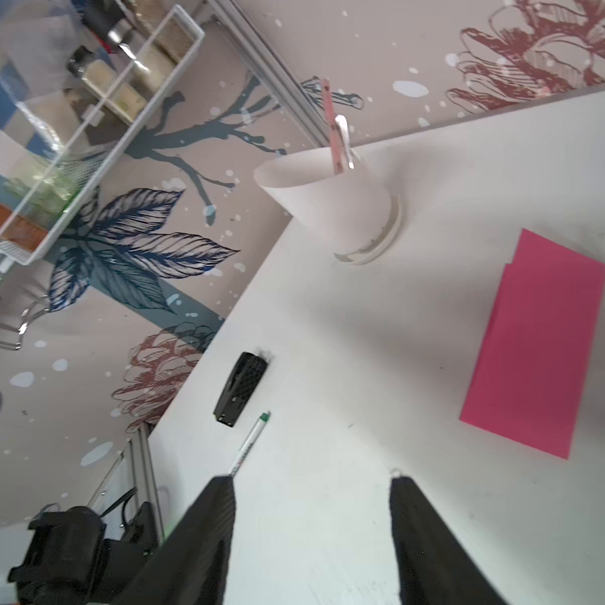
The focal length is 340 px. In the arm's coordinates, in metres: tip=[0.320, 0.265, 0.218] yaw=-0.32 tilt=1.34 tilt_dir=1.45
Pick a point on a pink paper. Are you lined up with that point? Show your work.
Pink paper: at (523, 400)
Where the gripper would land if it went straight down: (529, 595)
Offset right in the picture ≈ 0.044 m
Offset up in the picture ≈ 0.100 m
Picture right, in the arm's axes = (cos(yaw), sin(yaw)) = (cos(-0.32), sin(-0.32)) = (0.949, -0.315)
Picture up, in the arm's axes = (-sin(yaw), cos(yaw)) = (0.315, 0.949)
Move = offset right * picture right + offset up * picture up = 0.044 * (0.949, -0.315) + 0.100 * (0.315, 0.949) = (0.073, 0.081) m
Target = tip + move = (0.320, 0.265) + (0.073, 0.081) = (0.393, 0.346) m
Length of the move = sqrt(0.073^2 + 0.081^2) = 0.109 m
Lined up (within 0.02 m)? 0.109 >= 0.02, so no
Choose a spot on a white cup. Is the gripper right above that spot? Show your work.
White cup: at (344, 206)
Where the gripper would land if it went straight down: (529, 595)
Offset right in the picture ≈ -0.039 m
Offset up in the picture ≈ 0.341 m
Picture right, in the arm's axes = (cos(yaw), sin(yaw)) = (cos(-0.32), sin(-0.32)) = (0.949, -0.315)
Picture up, in the arm's axes = (-sin(yaw), cos(yaw)) = (0.315, 0.949)
Move = offset right * picture right + offset up * picture up = -0.039 * (0.949, -0.315) + 0.341 * (0.315, 0.949) = (0.070, 0.336) m
Target = tip + move = (0.320, 0.265) + (0.070, 0.336) = (0.390, 0.601) m
Length of the move = sqrt(0.070^2 + 0.336^2) = 0.343 m
Lined up (within 0.02 m)? 0.343 >= 0.02, so no
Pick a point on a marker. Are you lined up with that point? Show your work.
Marker: at (263, 419)
Where the gripper would land if it went straight down: (529, 595)
Offset right in the picture ≈ -0.255 m
Offset up in the picture ≈ 0.193 m
Picture right, in the arm's axes = (cos(yaw), sin(yaw)) = (cos(-0.32), sin(-0.32)) = (0.949, -0.315)
Picture up, in the arm's axes = (-sin(yaw), cos(yaw)) = (0.315, 0.949)
Move = offset right * picture right + offset up * picture up = -0.255 * (0.949, -0.315) + 0.193 * (0.315, 0.949) = (-0.181, 0.263) m
Target = tip + move = (0.320, 0.265) + (-0.181, 0.263) = (0.139, 0.528) m
Length of the move = sqrt((-0.181)^2 + 0.263^2) = 0.319 m
Lined up (within 0.02 m)? 0.319 >= 0.02, so no
